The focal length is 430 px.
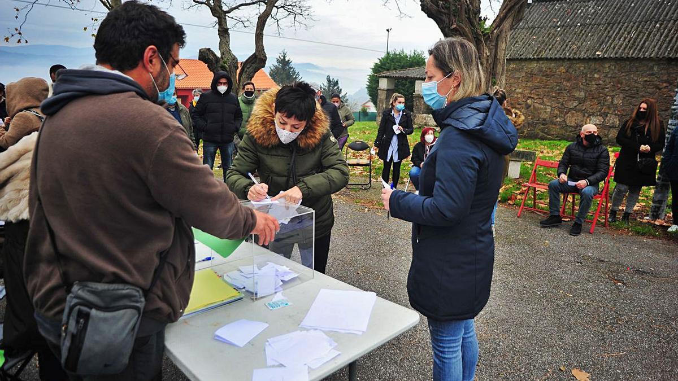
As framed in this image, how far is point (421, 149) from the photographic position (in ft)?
23.1

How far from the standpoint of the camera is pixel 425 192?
6.50ft

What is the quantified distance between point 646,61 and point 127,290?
18.3 metres

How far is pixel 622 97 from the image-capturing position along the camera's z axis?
1538cm

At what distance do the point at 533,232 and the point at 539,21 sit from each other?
16.4 m

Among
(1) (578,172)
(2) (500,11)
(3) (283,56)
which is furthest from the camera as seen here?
(3) (283,56)

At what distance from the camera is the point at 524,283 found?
4.36 metres

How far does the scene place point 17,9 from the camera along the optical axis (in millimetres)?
9617

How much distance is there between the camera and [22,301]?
2195 millimetres

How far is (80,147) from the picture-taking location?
4.04 ft

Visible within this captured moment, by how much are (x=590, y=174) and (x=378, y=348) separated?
4452mm

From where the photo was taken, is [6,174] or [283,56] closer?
[6,174]

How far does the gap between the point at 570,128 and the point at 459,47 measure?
16.6 meters

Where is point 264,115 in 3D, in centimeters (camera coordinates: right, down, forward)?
(-48, -48, 277)

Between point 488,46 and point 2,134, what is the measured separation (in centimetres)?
730

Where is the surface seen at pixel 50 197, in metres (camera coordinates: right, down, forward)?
(-0.86, 0.02, 1.28)

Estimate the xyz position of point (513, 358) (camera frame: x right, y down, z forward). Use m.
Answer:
(1.24, 1.19, 3.07)

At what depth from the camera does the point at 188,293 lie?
1603 millimetres

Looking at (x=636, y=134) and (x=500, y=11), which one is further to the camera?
(x=500, y=11)

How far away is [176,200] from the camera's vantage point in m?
1.33

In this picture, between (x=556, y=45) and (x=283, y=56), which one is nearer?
(x=556, y=45)

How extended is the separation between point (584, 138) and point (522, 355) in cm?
398

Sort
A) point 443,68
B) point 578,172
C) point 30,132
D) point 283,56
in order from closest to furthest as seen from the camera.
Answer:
1. point 443,68
2. point 30,132
3. point 578,172
4. point 283,56
